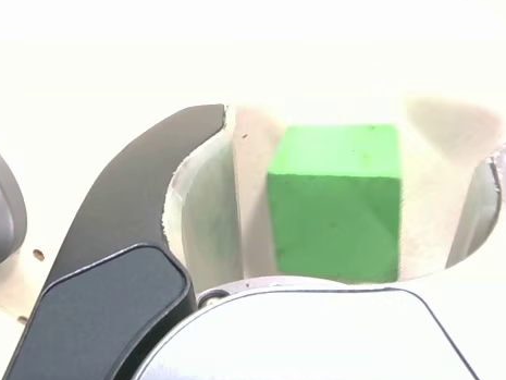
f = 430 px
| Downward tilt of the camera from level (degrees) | 56 deg |
